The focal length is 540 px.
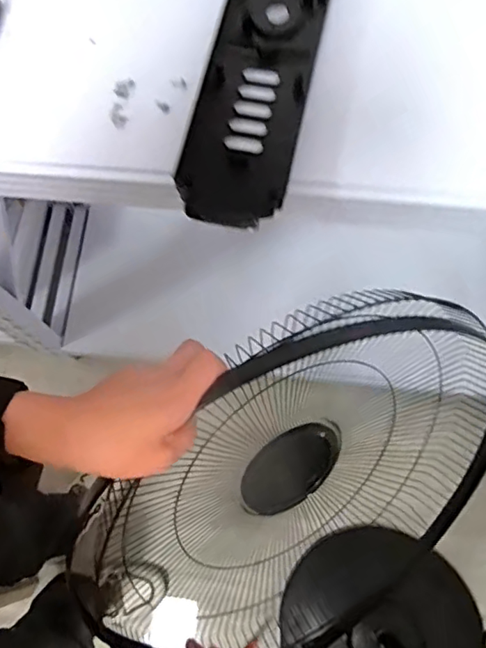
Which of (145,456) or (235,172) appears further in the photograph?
(235,172)

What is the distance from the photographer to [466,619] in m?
1.094

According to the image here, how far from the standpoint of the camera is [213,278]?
122.3 cm

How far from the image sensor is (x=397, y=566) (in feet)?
3.985

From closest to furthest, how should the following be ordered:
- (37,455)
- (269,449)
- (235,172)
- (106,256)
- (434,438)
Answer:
(37,455) → (235,172) → (269,449) → (434,438) → (106,256)

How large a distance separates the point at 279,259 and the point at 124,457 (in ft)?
2.866

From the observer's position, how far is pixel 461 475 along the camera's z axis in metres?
0.729

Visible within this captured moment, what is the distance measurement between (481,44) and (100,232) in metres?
0.827

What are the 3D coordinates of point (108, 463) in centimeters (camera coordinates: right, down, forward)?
(-9.3, 9.4, 36.2)

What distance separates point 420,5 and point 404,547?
1.052 meters

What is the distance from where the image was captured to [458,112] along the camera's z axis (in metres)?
0.855

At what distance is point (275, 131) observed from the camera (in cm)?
45.8

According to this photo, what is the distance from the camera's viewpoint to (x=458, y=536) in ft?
3.939

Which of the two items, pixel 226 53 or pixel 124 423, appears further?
pixel 226 53

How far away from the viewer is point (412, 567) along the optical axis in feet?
3.927

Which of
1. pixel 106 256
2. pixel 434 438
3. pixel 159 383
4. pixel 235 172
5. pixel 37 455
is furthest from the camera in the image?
pixel 106 256

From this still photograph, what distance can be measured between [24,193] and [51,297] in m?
0.768

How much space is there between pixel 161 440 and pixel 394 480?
469 millimetres

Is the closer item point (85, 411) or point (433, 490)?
point (85, 411)

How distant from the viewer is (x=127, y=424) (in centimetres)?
36.9

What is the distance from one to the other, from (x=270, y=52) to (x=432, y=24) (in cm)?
43.8

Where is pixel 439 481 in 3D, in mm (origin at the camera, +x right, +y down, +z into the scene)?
(252, 204, 740)

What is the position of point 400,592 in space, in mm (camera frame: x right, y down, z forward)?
(316, 549, 1165)
